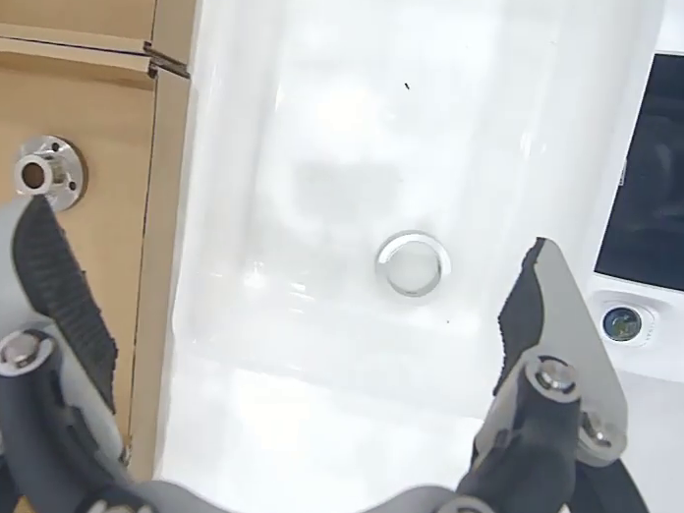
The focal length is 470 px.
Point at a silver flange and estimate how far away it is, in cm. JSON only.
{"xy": [48, 168], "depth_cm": 32.2}
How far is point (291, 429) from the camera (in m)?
0.351
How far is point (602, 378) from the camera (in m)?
0.083
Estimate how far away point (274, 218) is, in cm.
32.8
